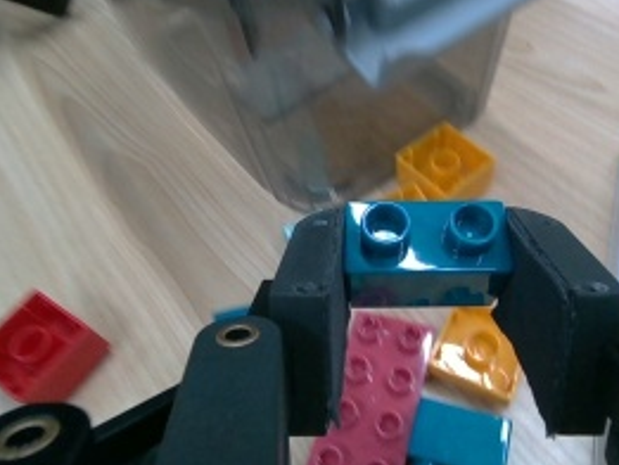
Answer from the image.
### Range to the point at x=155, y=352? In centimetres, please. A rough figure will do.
22 centimetres.

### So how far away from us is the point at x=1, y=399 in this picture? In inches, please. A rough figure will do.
9 inches.

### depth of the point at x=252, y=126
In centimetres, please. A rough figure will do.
19 centimetres.

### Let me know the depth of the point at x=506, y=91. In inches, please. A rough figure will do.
11 inches.

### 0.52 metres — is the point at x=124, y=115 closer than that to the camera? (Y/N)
Y.

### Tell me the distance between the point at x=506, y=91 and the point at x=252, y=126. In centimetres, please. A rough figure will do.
16 centimetres.

